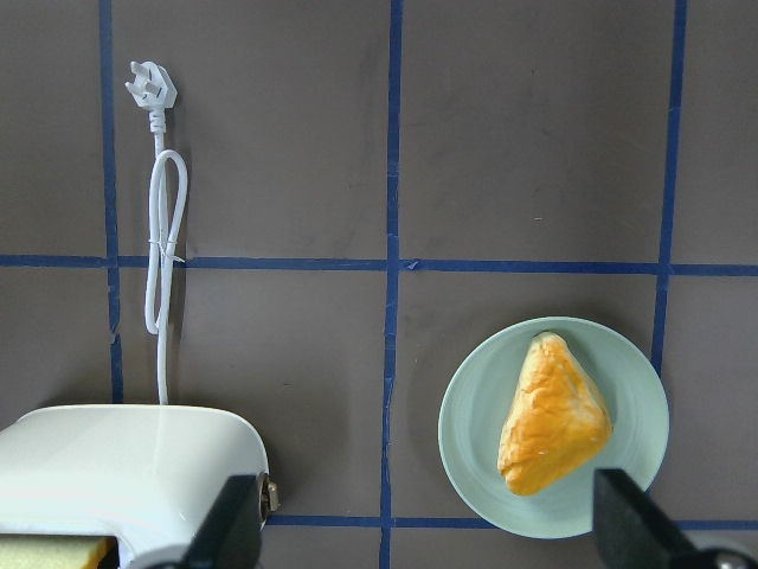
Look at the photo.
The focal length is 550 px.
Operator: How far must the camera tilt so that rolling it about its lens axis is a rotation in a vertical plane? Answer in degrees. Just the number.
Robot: 82
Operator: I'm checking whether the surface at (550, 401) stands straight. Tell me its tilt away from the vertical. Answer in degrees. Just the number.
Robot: 76
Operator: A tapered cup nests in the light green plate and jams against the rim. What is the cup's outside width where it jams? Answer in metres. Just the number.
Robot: 0.187
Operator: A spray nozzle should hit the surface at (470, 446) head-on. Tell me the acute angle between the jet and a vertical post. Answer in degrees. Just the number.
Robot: 14
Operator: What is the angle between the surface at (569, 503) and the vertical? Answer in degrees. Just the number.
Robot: 70
